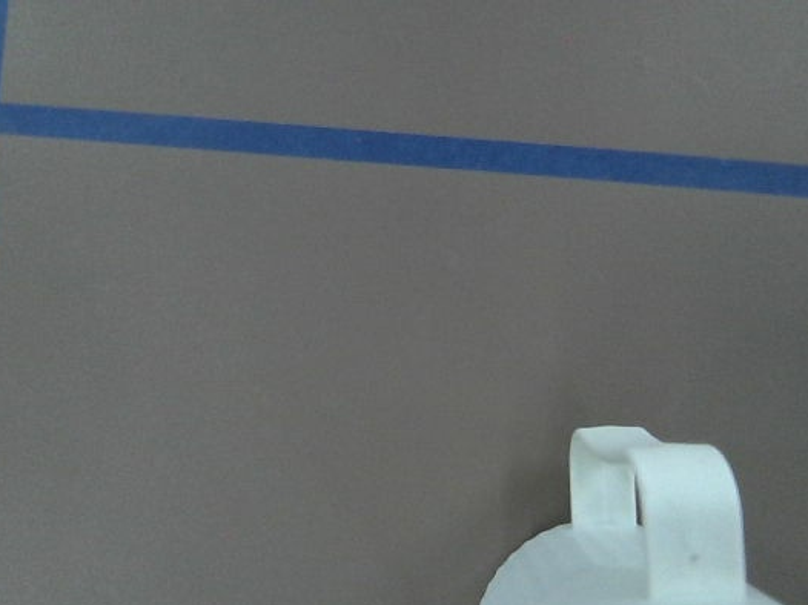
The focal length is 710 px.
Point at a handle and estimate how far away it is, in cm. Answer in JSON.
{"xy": [682, 482], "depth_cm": 14.4}
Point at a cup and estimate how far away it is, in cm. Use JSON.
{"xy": [644, 567], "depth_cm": 15.5}
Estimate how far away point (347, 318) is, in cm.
22.2
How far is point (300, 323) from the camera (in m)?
0.222
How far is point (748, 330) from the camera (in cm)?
21.7
